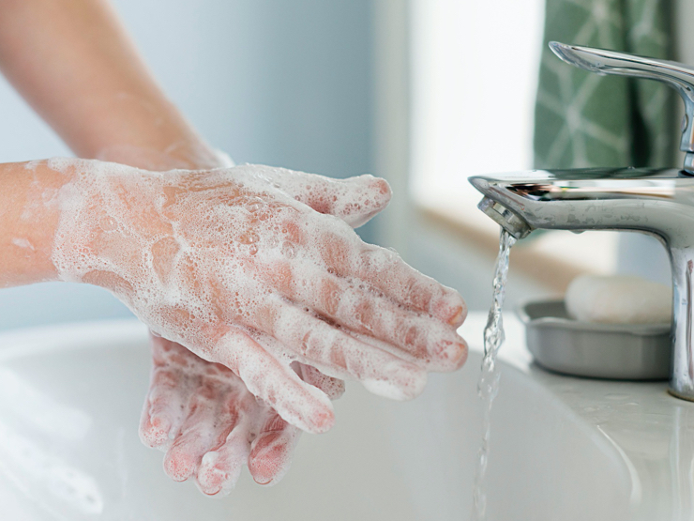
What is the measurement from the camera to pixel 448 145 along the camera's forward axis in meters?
1.62

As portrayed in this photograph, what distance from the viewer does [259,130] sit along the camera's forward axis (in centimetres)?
194

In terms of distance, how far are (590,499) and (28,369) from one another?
414 mm

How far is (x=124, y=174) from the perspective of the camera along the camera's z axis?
1.20ft

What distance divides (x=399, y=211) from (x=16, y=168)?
1.51 metres

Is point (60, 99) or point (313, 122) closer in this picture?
point (60, 99)

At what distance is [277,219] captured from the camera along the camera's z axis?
1.15 ft

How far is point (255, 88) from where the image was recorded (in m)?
1.92

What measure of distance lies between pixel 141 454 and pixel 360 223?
10.5 inches

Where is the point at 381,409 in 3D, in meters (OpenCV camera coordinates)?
(0.03, 0.11, 0.56)

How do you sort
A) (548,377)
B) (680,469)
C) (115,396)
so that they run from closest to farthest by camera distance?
1. (680,469)
2. (548,377)
3. (115,396)

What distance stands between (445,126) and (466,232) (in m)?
0.37

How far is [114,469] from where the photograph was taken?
0.54 meters

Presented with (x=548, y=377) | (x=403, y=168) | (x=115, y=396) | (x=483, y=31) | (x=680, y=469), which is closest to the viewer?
(x=680, y=469)

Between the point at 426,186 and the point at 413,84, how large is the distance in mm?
251

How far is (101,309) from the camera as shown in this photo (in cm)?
183

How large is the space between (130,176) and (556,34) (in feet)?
1.61

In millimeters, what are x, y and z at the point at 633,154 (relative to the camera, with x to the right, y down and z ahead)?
(268, -99, 694)

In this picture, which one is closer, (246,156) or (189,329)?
(189,329)

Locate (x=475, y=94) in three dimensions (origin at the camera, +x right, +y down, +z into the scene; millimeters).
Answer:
(253, -326, 1457)

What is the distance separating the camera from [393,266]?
1.11ft

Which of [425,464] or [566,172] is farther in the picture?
[425,464]

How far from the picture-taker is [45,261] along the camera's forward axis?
358 millimetres
